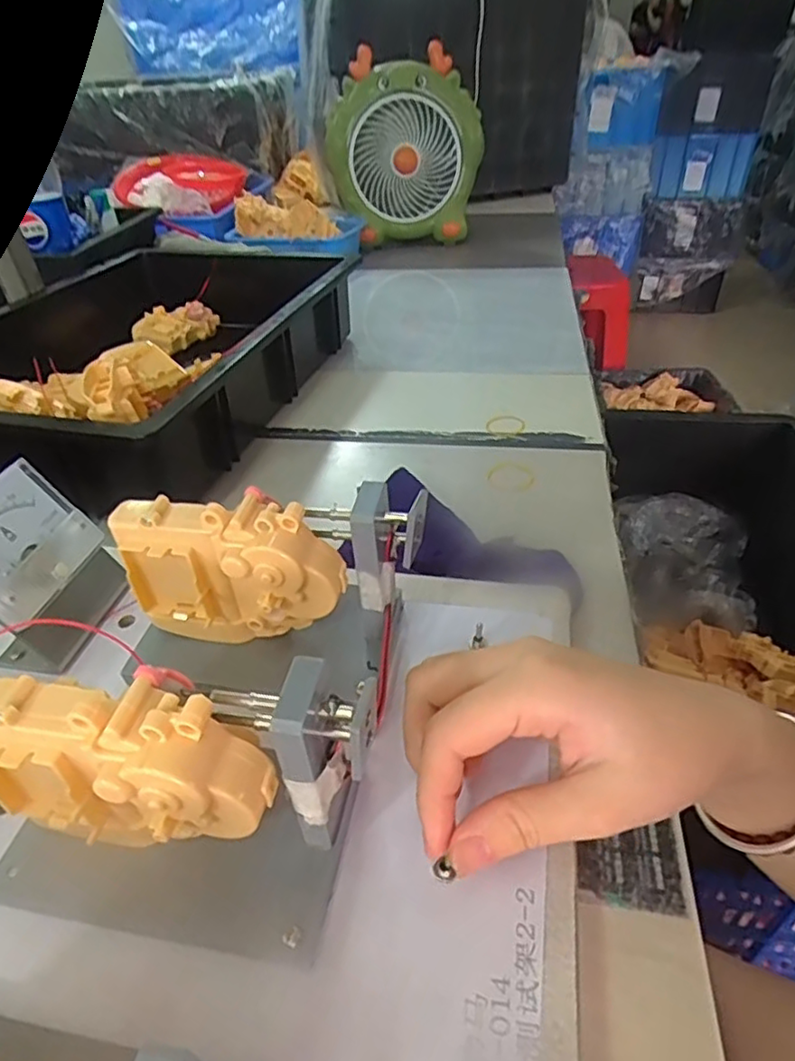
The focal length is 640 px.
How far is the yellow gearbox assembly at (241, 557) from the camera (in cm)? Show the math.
Opposite edges: (126, 578), (344, 563)
Real size ≈ 9.6 cm
Size in the image = sqrt((344 - 126)^2 + (578 - 563)^2) = 219 px
Distance = focal length * real size / size in the image = 640 * 9.6 / 219 = 28.1 cm
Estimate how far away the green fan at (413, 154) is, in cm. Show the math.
Opposite edges: (437, 39), (437, 241)
Real size ≈ 35.5 cm
Size in the image = 241 - 39 = 202 px
Distance = focal length * real size / size in the image = 640 * 35.5 / 202 = 112.5 cm
